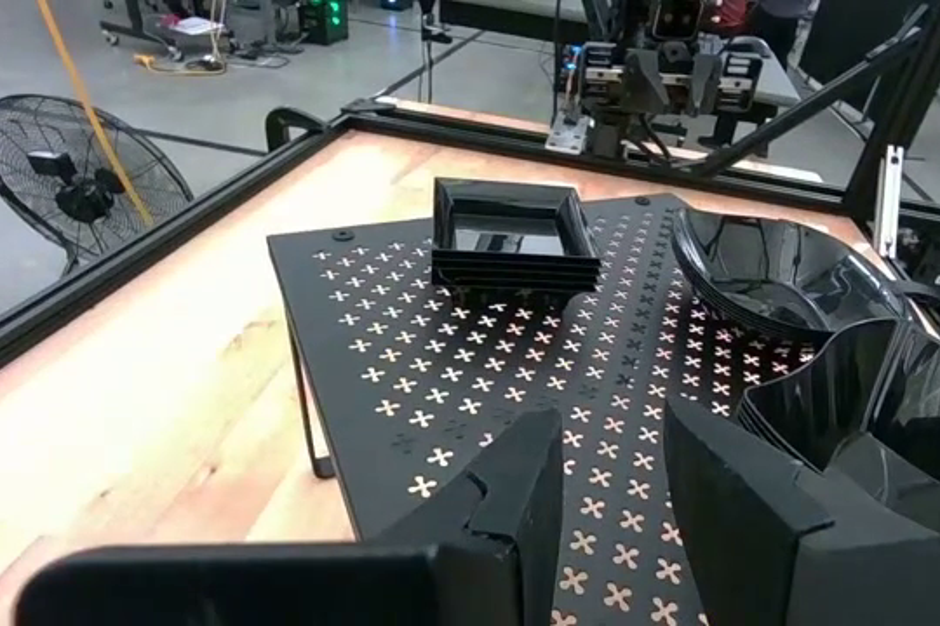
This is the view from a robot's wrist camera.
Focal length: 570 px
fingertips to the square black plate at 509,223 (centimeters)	15.2
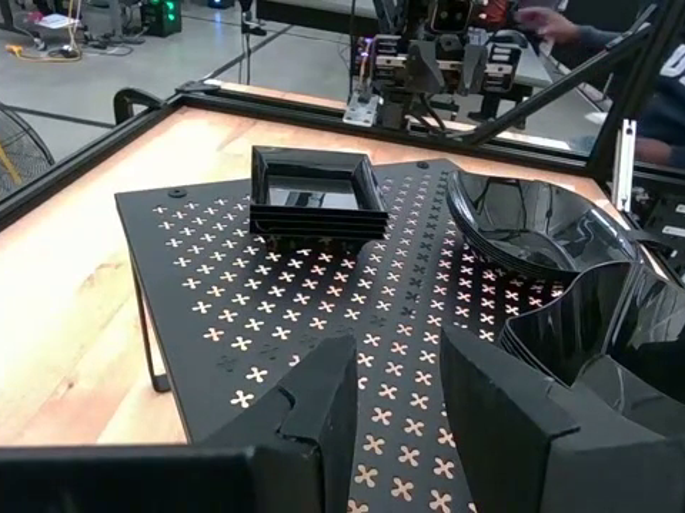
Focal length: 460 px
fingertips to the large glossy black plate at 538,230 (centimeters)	16.7
